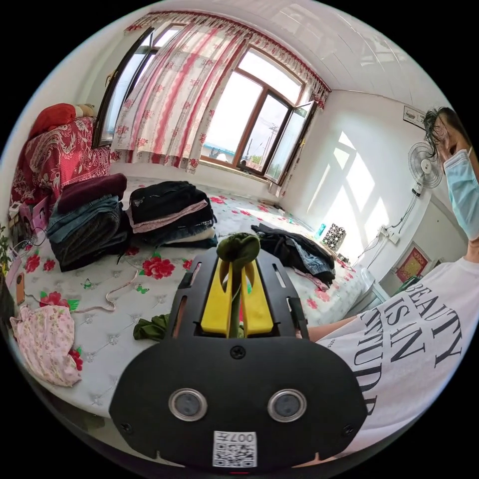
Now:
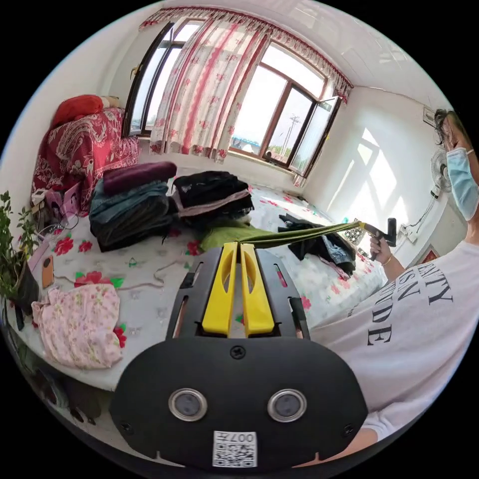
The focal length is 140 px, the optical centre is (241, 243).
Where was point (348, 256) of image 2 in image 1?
[325, 265]
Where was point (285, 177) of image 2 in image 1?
[260, 186]
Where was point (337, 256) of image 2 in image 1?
[313, 267]
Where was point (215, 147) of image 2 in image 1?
[186, 157]
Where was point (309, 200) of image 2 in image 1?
[286, 208]
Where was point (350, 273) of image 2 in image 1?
[329, 283]
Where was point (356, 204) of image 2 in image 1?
[333, 210]
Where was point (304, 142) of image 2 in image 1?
[279, 149]
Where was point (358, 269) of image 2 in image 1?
[338, 276]
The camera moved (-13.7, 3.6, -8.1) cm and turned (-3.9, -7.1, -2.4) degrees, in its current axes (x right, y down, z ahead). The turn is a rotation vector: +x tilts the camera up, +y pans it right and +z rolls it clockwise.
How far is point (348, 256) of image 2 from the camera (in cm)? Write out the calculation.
In image 1: (325, 265)
Lens distortion: too large to triangulate
Depth by eye ≈ 115.6 cm
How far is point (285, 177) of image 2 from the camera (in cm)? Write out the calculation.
In image 1: (260, 186)
Lens distortion: too large to triangulate
Depth by eye ≈ 254.2 cm
